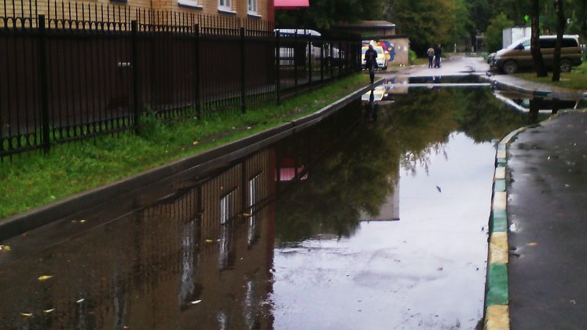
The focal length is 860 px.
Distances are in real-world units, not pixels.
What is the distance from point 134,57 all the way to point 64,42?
3.61ft

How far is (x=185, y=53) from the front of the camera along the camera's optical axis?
15.8 m

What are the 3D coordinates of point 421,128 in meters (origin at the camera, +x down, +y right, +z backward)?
(-0.78, 2.72, -18.40)

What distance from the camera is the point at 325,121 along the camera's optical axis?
66.1ft

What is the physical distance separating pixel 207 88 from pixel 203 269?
1005cm

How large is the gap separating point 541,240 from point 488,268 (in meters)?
1.11

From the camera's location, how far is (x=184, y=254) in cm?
746

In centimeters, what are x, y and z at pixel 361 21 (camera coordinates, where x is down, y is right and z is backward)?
(-1103, 519, -6611)

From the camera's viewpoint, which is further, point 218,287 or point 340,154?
point 340,154

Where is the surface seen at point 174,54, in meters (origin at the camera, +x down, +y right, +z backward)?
(-1.96, -2.11, -15.21)

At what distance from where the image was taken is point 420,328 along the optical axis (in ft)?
18.3

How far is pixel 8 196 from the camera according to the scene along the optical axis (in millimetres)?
9064

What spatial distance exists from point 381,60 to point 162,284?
4745 centimetres

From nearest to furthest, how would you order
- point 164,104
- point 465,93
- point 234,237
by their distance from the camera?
point 234,237
point 164,104
point 465,93

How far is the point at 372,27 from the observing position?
224 ft

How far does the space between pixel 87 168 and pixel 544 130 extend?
28.7ft

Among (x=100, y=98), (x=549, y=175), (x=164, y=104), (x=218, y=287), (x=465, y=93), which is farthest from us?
(x=465, y=93)

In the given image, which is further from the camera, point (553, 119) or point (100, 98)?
point (553, 119)

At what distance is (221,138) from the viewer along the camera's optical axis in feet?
48.5

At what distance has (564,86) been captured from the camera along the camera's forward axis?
3150 centimetres

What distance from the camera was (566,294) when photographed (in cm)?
589

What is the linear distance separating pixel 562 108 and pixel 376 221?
16202 mm

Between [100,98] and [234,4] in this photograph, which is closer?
[100,98]
